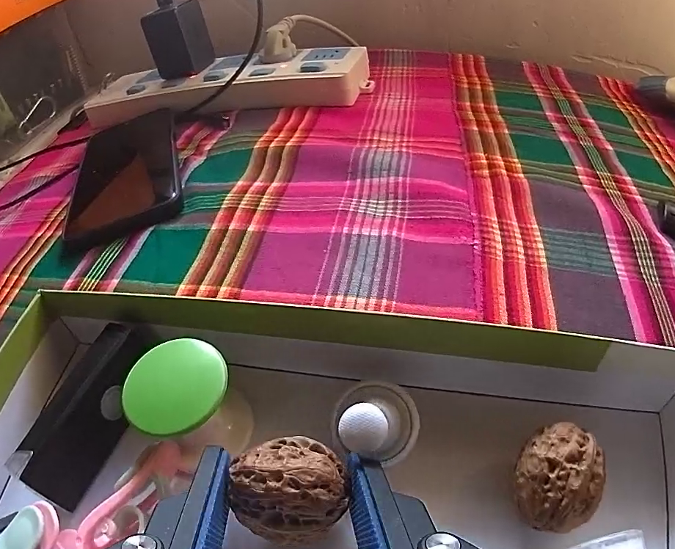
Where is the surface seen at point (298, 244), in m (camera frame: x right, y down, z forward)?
(-0.018, -0.014, 0.204)

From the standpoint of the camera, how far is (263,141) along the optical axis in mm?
281

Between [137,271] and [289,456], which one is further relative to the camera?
[137,271]

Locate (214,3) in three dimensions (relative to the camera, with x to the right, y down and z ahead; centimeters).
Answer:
(-12.3, -30.7, 42.3)

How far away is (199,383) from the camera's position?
4.69 inches

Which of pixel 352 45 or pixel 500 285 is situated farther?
pixel 352 45

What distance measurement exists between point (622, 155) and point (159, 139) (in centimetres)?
31.6

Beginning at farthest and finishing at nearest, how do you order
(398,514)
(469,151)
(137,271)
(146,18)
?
(146,18) → (469,151) → (137,271) → (398,514)

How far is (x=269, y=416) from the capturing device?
0.468ft

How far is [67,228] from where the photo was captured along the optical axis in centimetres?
23.1

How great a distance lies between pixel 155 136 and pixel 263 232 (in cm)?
15.1

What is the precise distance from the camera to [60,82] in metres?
0.44

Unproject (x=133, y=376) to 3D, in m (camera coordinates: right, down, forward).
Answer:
(-0.061, 0.030, 0.123)

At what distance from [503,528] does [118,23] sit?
0.59 metres

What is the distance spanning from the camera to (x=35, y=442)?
0.367 ft

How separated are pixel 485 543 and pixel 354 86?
0.978ft

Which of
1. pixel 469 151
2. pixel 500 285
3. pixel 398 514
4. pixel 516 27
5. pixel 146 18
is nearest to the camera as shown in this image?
pixel 398 514

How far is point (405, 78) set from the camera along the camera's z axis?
0.35m

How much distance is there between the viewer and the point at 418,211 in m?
0.21

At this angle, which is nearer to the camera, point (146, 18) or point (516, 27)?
point (146, 18)

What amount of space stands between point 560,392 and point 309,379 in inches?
3.34

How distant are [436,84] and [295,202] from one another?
18.9 centimetres

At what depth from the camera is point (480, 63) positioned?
370mm
